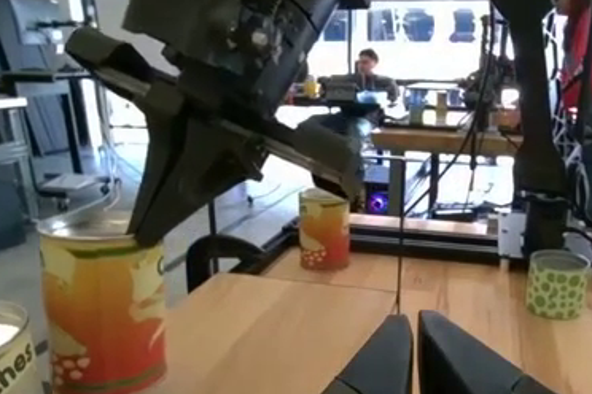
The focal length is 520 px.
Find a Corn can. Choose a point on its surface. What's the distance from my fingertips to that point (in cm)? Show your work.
Where the fingertips would meet: at (411, 334), depth: about 11.0 cm
Corn can: at (323, 229), depth: about 65.7 cm
Forward = object depth - fingertip depth = 65.7 - 11.0 = 54.7 cm
Right of the fingertips: about -6.0 cm
Down from the fingertips: about -3.8 cm
Total distance = sqrt(forward^2 + right^2 + down^2) = sqrt(54.7^2 + (-6.0)^2 + (-3.8)^2) = 55.2 cm
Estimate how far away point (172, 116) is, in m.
0.276
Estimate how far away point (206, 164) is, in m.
0.281
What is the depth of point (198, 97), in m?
0.273
